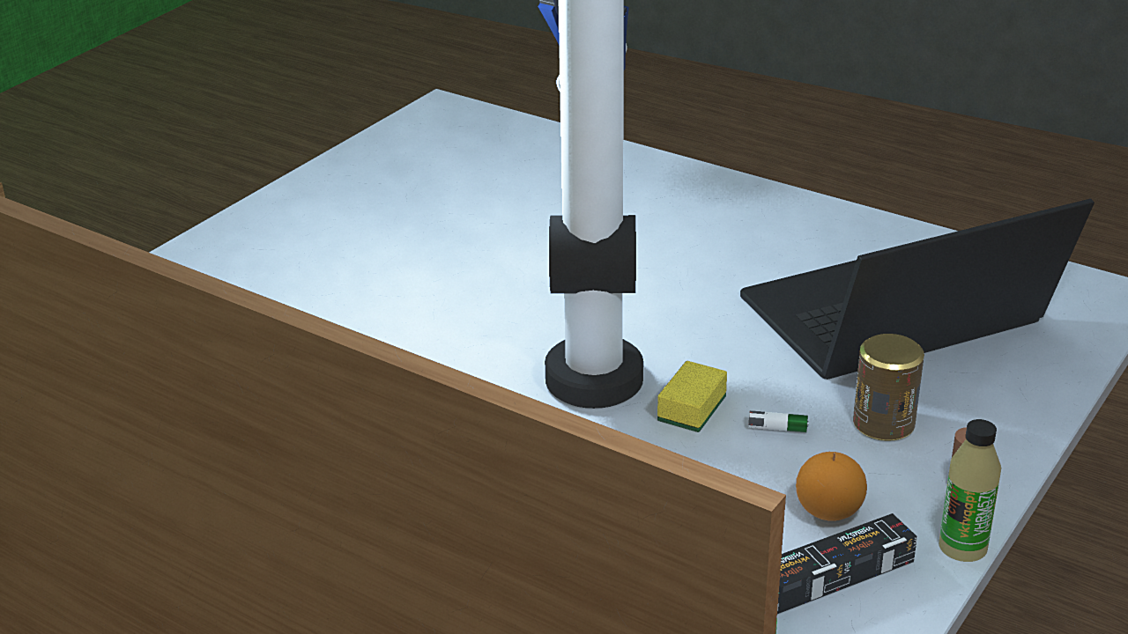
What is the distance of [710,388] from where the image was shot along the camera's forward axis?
186.7 centimetres

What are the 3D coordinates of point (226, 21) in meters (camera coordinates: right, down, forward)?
(-1.174, -1.030, 5.365)

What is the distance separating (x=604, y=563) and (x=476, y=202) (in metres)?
1.32

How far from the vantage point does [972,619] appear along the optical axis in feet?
9.22

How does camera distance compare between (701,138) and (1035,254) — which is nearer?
(1035,254)

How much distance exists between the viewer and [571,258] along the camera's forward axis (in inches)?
71.12

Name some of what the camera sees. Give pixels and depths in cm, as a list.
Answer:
- laptop (924, 289): 188.6 cm
- box (844, 560): 160.4 cm

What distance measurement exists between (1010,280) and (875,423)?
0.29 metres

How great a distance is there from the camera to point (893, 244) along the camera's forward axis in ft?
7.32

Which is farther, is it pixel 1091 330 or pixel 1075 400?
pixel 1091 330

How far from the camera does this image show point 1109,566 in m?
2.92

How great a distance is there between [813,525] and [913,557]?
0.383 feet

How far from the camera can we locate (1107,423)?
10.836ft

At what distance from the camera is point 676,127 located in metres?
4.58

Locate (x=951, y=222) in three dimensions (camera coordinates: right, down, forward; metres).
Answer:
(1.022, -0.250, 4.062)

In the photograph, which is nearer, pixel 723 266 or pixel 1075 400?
pixel 1075 400

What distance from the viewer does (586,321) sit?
6.114ft

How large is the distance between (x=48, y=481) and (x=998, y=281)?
1.15m
